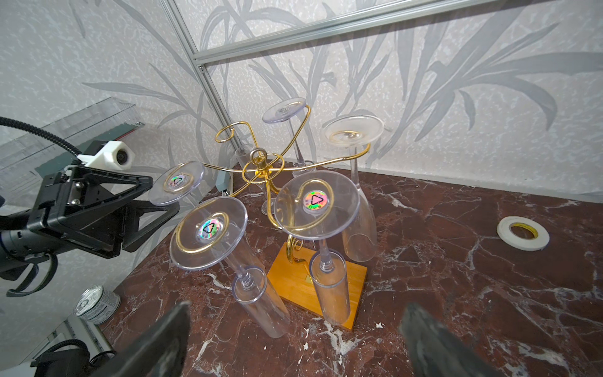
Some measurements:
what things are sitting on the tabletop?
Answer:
a gold rack with hanging clear glasses and a roll of tape
What is the direct line distance between the point at [507, 146] and the point at [75, 357] (cm)?
Answer:
96.7 centimetres
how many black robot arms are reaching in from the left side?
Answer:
there's one black robot arm on the left.
Distance of the can at [94, 305] relative to the point at [73, 237] (cm)?
Answer:
47.9 centimetres
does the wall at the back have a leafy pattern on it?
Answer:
yes, it has big grey leaves on it.
Let me know the depth of the can at [94, 305]. [cm]
Answer:
53.8 centimetres
The point at [507, 146] vs the point at [75, 357]: is the first one farther from the camera?
Answer:
yes
